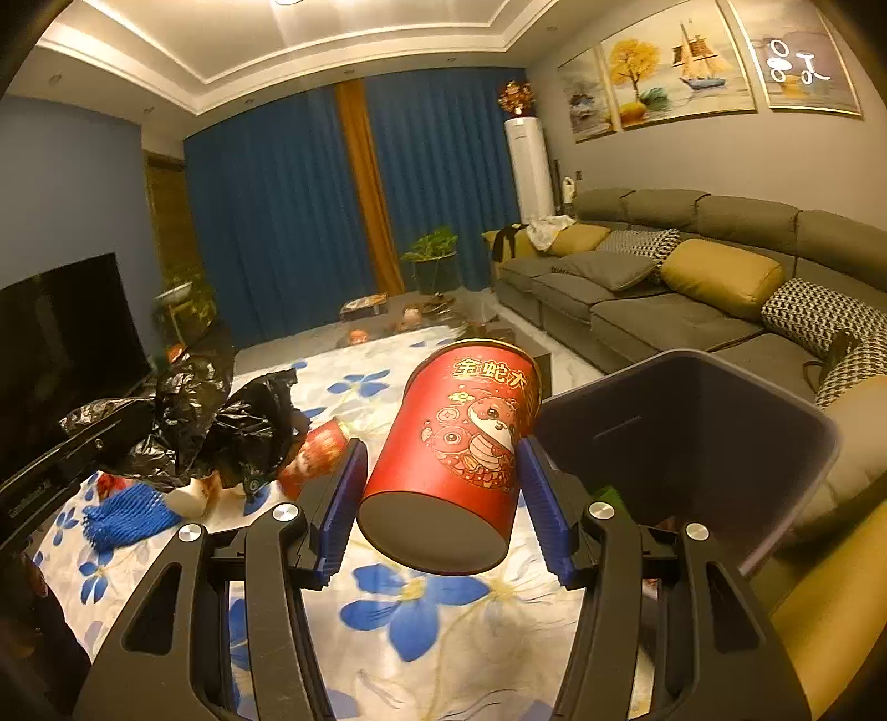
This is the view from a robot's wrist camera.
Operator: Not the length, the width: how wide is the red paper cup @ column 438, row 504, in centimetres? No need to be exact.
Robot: 4 centimetres
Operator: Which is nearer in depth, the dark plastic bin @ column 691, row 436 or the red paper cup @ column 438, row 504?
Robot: the red paper cup
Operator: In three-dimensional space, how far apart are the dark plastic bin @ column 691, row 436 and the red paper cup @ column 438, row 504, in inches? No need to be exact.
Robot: 15 inches
